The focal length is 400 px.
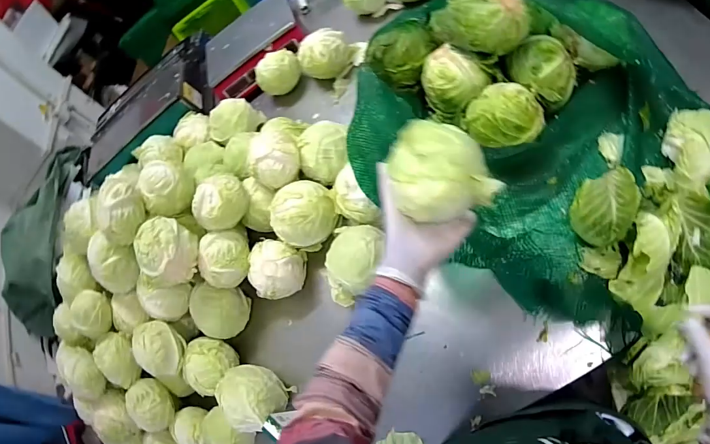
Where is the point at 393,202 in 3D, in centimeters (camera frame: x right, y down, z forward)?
(4.6, -2.3, 46.8)

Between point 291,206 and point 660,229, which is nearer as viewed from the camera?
point 660,229

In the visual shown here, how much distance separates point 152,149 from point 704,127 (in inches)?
45.11

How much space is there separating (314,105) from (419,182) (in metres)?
0.612

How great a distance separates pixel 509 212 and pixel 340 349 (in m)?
0.404

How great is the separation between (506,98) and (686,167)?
0.333 meters

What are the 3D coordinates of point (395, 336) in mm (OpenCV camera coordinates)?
(41, 128, 436)

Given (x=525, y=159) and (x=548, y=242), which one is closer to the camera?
(x=548, y=242)

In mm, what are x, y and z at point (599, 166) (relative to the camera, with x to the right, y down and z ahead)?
(429, -91, 609)

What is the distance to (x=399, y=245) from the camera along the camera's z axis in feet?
1.557

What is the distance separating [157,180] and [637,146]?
2.931ft

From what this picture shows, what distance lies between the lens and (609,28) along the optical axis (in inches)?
20.91

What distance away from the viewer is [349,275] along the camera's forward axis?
2.163 ft

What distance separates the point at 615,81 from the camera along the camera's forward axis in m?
0.594

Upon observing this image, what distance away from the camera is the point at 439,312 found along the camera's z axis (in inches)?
26.16

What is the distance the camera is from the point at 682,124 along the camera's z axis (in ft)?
1.655

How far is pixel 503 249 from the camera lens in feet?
1.742

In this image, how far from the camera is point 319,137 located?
2.472 ft

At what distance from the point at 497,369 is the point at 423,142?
15.73 inches

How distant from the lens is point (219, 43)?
3.636ft
